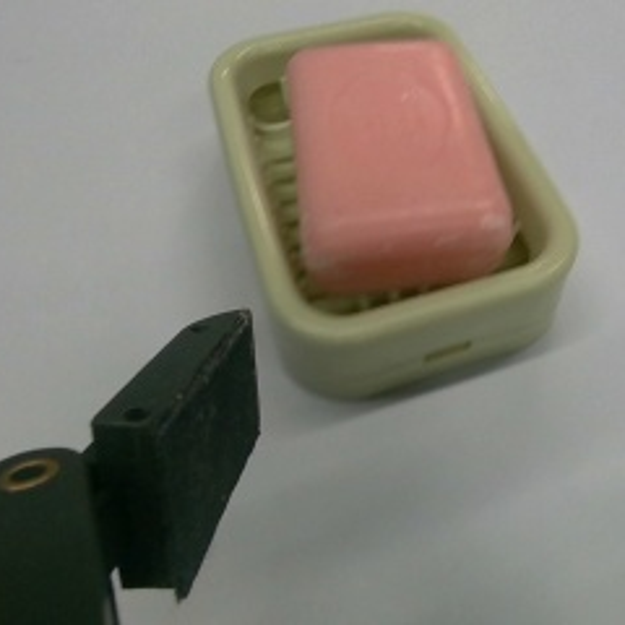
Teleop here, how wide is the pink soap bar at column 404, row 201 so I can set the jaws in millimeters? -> around 51 millimeters
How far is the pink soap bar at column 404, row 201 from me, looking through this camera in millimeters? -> around 138 millimeters
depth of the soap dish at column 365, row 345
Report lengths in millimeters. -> around 138 millimeters
